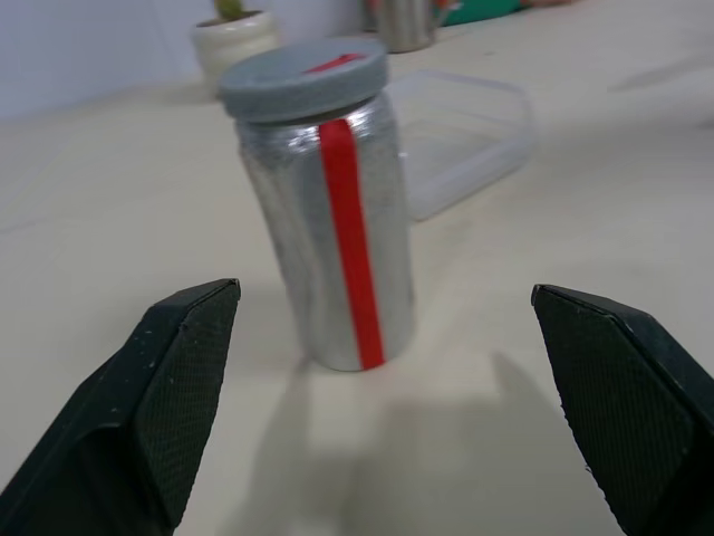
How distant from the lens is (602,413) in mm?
75

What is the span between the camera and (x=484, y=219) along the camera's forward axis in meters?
0.26

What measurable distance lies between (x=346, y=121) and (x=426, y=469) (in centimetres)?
11.1

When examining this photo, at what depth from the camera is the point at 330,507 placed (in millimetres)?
136

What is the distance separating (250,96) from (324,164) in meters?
0.03

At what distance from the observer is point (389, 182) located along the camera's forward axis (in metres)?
0.14

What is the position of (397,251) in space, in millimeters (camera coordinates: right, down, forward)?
(15, -6, 159)

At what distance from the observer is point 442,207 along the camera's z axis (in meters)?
0.27

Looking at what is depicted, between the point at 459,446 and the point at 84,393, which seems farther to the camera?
the point at 459,446

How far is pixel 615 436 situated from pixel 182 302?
3.10 inches

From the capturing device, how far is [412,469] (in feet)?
0.46

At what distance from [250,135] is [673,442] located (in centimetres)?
12.2

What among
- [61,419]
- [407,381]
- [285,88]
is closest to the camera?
[61,419]

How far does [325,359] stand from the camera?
180mm

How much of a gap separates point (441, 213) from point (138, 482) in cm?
23.1

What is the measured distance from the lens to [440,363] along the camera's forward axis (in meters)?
0.17

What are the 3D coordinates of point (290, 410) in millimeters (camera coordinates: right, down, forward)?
(-26, 56, 170)

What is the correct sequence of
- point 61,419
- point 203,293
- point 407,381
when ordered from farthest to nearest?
point 407,381, point 203,293, point 61,419

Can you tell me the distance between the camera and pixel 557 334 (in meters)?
0.09

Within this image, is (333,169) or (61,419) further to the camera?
(333,169)

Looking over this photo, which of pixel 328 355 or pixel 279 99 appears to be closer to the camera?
pixel 279 99

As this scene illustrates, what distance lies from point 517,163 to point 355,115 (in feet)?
0.67

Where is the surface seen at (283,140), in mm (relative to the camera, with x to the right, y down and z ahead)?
(-21, -37, 126)
